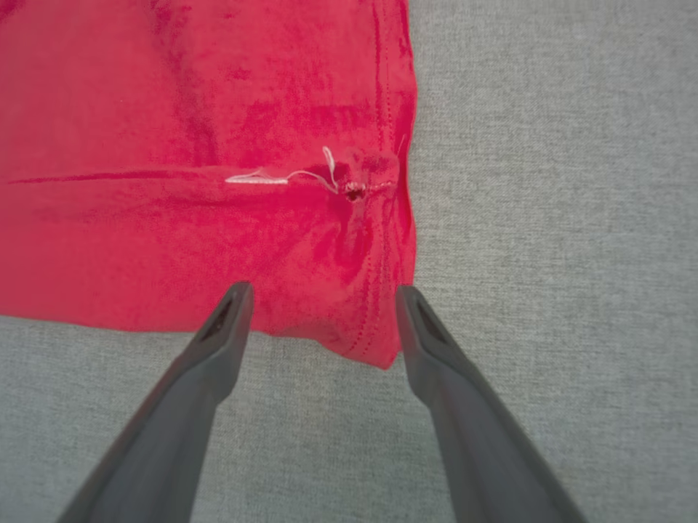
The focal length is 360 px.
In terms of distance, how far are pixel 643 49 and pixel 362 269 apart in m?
0.158

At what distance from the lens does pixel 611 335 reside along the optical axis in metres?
0.141

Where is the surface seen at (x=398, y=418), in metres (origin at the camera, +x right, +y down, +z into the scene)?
(0.019, 0.062, 0.143)

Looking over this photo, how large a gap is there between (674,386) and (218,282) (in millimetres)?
181

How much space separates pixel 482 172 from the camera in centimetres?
15.6

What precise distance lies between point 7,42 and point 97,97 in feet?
0.313

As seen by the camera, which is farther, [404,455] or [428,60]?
[428,60]

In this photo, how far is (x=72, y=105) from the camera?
17.9 cm

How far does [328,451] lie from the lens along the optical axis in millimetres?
144

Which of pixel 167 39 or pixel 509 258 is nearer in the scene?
pixel 509 258

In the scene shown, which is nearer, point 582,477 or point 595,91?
point 582,477

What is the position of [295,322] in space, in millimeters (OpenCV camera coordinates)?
(-22, 25, 145)

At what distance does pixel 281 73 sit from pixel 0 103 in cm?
17.8

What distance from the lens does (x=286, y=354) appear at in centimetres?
15.0

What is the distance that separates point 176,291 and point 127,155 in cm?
7.7

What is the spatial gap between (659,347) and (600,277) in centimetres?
3.2

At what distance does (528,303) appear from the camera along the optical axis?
0.145 meters

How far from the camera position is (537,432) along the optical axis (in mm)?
138

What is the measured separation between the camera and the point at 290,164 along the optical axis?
15.7 cm

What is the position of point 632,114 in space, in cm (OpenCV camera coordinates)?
(11.7, -6.1, 15.6)

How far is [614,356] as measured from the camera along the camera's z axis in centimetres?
14.0
